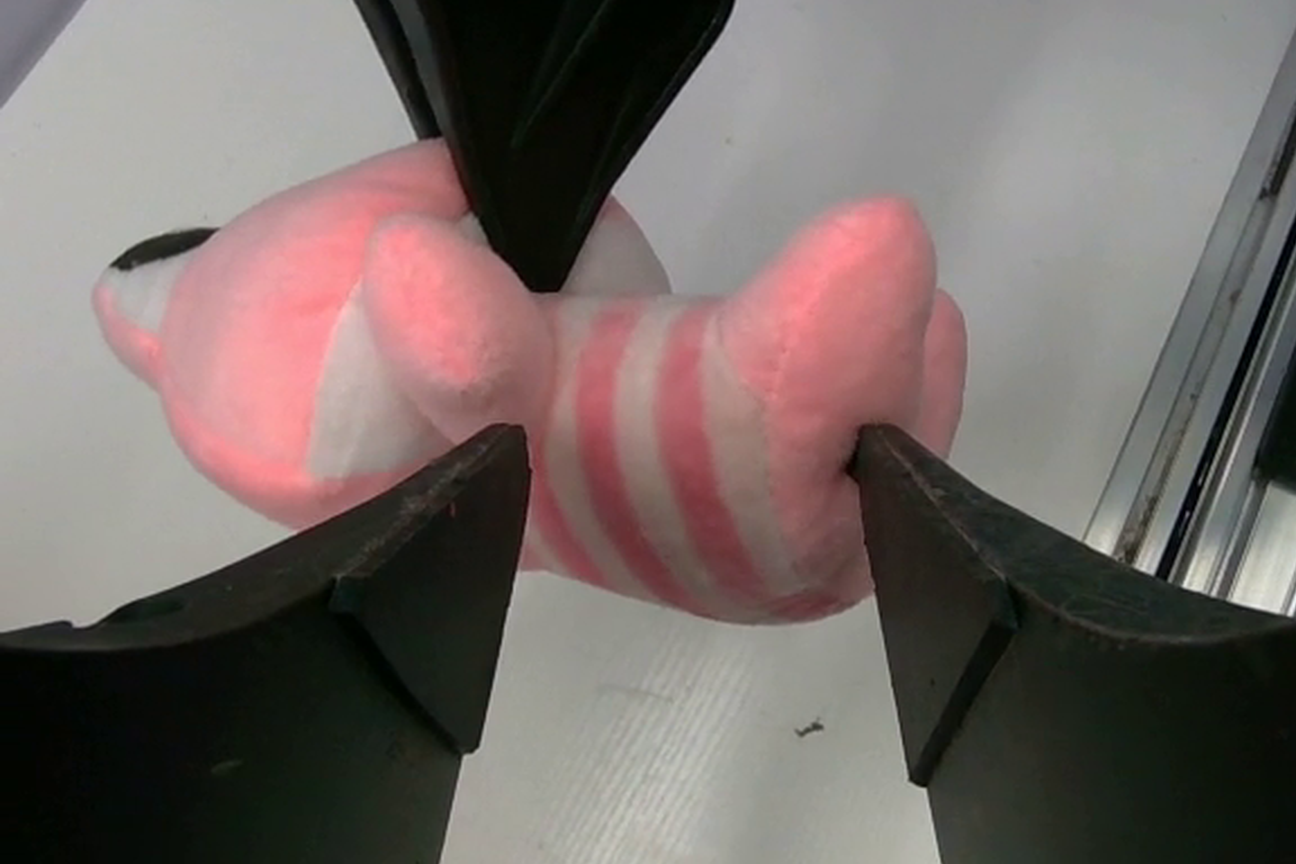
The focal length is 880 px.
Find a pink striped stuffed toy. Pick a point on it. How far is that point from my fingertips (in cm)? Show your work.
Where the fingertips would meet: at (691, 437), depth ~ 14.9 cm
Pink striped stuffed toy: at (322, 340), depth ~ 14.8 cm
Forward = object depth - fingertip depth = 14.8 - 14.9 = -0.1 cm
Right of the fingertips ~ -6.2 cm
Down from the fingertips ~ -1.6 cm
Straight-line distance = sqrt(forward**2 + right**2 + down**2) = sqrt((-0.1)**2 + (-6.2)**2 + (-1.6)**2) = 6.4 cm
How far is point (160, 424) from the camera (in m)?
0.47
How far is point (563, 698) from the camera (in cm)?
39.4
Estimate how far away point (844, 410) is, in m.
0.13
